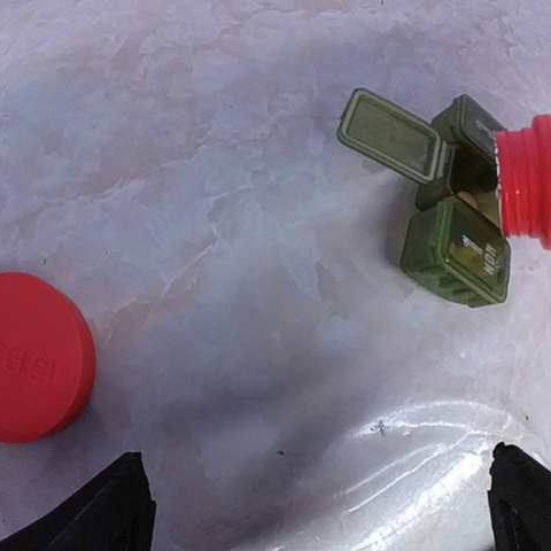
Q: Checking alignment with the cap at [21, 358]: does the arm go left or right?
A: Left
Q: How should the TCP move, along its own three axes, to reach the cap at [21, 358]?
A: Left 8.6 cm, up 2.4 cm and forward 1.2 cm
